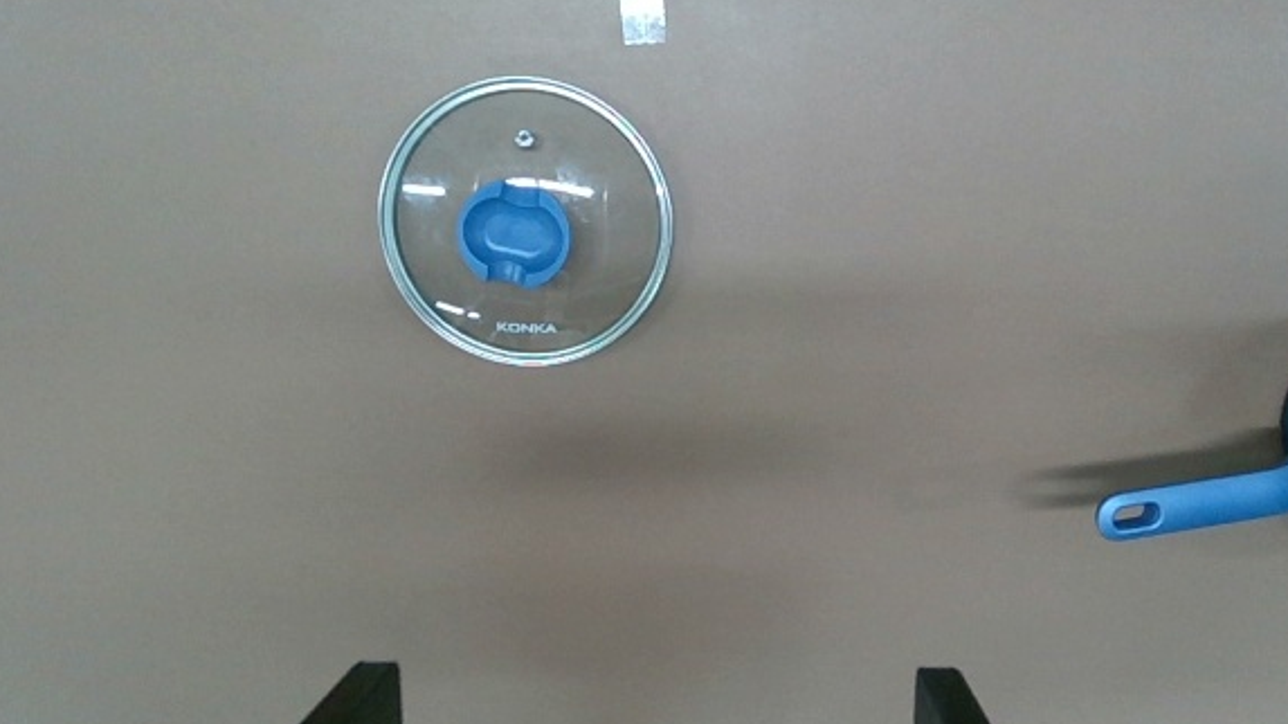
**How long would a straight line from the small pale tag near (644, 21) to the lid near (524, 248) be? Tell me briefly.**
Just about 148 mm.

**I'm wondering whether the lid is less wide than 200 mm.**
yep

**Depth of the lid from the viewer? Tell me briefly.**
Estimated at 475 mm.

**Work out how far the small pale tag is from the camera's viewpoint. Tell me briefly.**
Maybe 497 mm.

